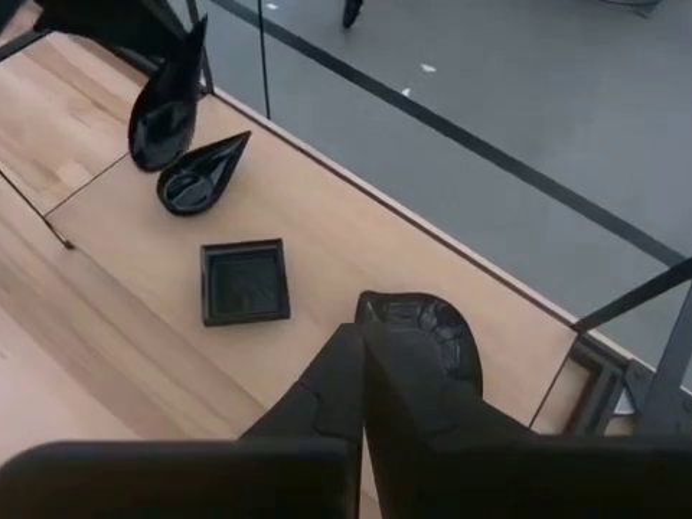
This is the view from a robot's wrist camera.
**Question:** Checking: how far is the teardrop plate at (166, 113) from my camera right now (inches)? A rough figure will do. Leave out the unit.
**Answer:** 11

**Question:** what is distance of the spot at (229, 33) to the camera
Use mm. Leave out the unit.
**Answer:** 1836

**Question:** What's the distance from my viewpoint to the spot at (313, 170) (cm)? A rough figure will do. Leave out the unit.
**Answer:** 43

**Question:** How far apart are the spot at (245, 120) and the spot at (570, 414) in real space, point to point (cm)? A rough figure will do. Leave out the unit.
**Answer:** 39

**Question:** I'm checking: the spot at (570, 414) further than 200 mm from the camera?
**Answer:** Yes.

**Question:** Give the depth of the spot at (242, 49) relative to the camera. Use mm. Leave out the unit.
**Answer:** 1797

